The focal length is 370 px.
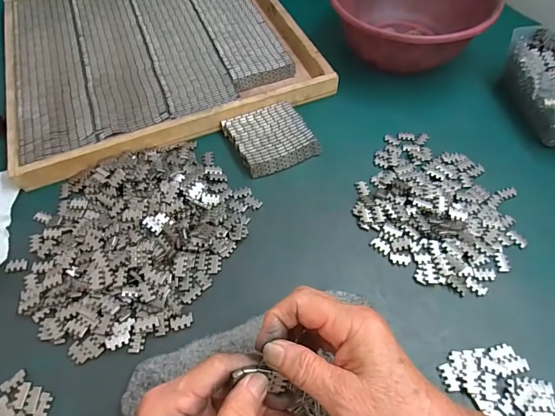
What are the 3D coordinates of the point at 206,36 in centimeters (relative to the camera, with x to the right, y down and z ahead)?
(-10.3, -24.8, 53.2)

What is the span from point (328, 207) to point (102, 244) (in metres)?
0.234

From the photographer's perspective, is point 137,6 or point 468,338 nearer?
point 468,338

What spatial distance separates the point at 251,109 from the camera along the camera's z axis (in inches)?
18.02

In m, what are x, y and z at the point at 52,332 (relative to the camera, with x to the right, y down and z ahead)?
(-0.202, 0.112, 0.328)

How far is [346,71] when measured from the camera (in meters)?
0.522

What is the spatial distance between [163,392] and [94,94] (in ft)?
1.295

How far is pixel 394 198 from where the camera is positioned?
0.391 meters

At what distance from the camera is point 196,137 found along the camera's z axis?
45.5 cm

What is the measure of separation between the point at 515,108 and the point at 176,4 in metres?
0.517

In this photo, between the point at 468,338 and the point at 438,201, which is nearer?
the point at 468,338

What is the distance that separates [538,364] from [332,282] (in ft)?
0.588

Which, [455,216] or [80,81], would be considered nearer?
[455,216]

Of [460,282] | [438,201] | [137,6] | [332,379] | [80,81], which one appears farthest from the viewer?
[137,6]

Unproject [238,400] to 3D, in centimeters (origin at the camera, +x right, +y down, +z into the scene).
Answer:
(-2.4, 11.7, 22.3)

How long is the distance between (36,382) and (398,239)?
351 millimetres

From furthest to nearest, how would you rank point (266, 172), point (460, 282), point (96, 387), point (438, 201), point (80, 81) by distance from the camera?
point (80, 81) → point (266, 172) → point (438, 201) → point (460, 282) → point (96, 387)

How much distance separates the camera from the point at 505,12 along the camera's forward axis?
55.8cm

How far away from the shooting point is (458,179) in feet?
1.345

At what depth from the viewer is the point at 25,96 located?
1.530ft

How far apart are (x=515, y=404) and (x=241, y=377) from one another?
0.218m

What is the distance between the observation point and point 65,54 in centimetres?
51.6

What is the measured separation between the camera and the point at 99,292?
1.092 ft
